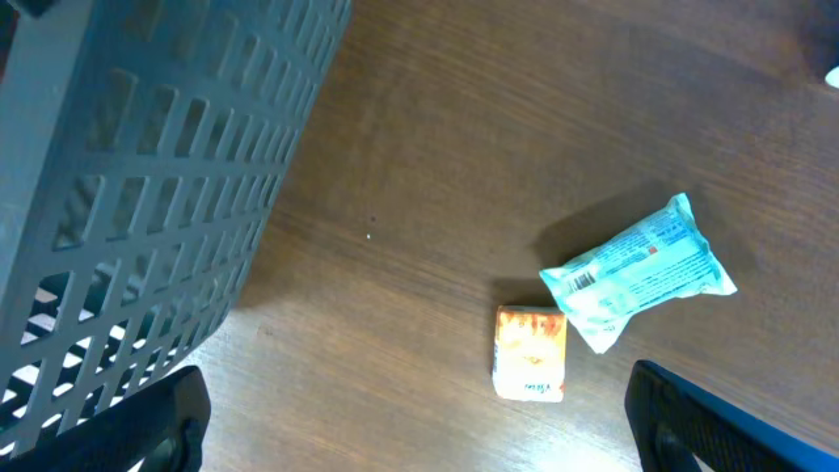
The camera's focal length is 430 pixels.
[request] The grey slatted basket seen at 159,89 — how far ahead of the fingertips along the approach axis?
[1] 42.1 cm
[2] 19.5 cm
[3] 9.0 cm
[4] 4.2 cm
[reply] 3
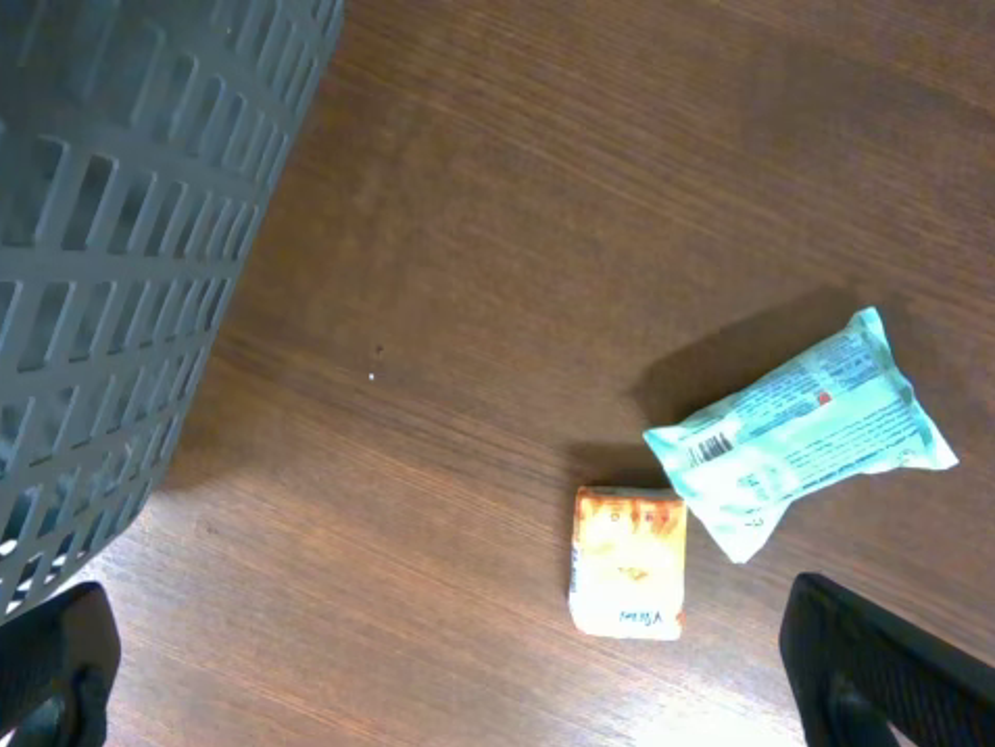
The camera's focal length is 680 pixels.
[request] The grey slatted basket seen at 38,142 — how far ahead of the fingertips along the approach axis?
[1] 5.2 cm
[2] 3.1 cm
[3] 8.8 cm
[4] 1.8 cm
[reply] 3
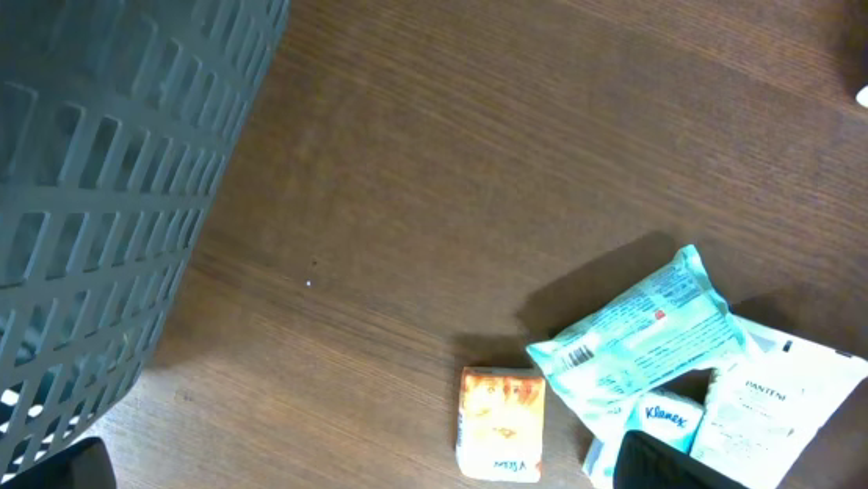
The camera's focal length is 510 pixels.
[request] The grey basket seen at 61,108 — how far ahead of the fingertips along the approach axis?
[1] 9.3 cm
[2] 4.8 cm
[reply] 1
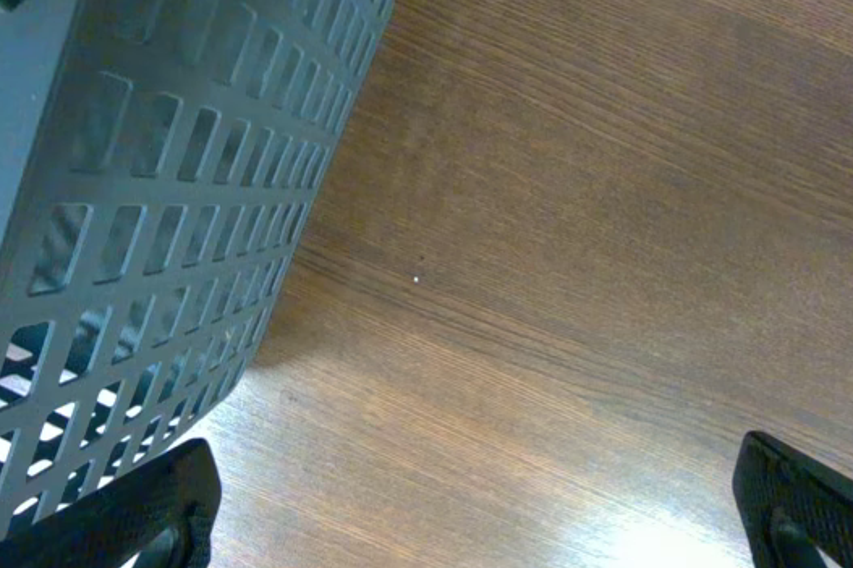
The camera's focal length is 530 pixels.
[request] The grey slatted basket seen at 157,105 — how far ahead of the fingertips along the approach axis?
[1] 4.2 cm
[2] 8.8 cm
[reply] 2
